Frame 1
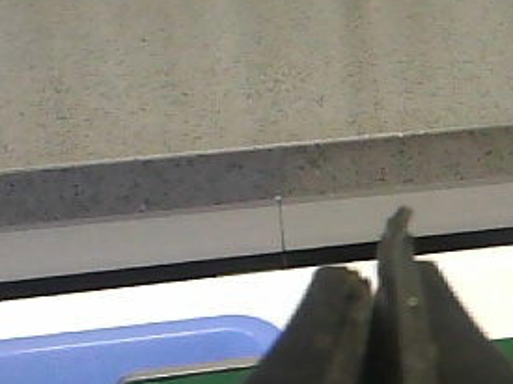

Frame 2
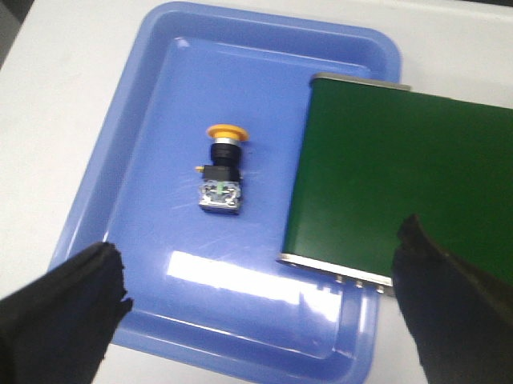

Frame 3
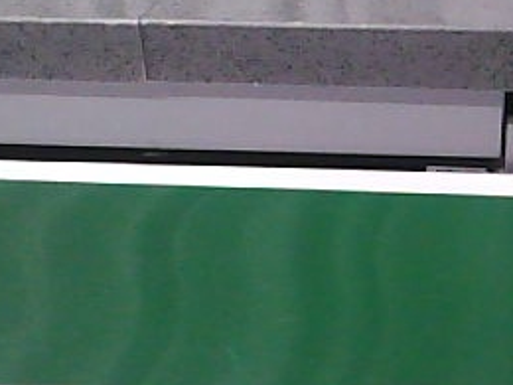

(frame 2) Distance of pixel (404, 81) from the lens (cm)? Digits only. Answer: 40.0
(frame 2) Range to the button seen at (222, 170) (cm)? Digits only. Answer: 33.9
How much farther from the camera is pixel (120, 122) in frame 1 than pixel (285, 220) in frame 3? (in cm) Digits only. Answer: 21.8
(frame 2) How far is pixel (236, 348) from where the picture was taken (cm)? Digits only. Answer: 30.7
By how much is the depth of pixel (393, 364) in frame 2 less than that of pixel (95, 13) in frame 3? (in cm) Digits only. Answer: 32.4
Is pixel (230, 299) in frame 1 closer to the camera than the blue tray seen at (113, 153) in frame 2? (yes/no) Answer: no
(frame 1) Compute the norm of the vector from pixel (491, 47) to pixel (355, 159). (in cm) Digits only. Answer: 18.2
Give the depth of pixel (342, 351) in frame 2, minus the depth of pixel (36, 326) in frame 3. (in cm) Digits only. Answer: -5.5
